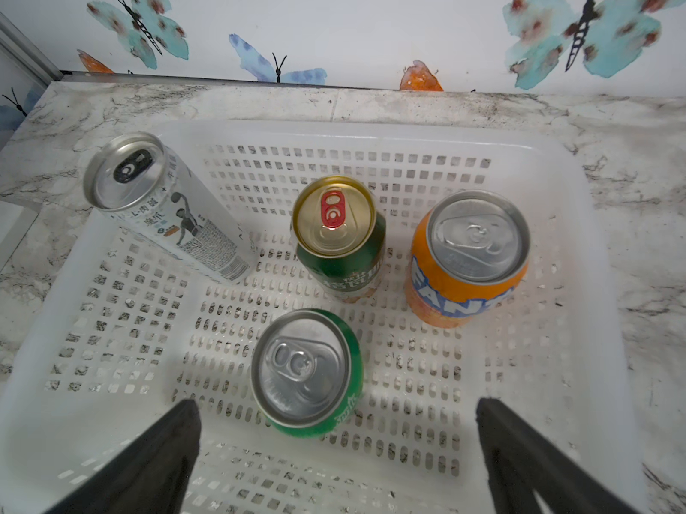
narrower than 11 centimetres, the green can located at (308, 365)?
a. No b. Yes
b
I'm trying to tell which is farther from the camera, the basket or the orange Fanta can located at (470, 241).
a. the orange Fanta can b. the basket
b
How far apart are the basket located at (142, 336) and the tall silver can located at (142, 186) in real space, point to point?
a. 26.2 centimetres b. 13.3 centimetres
b
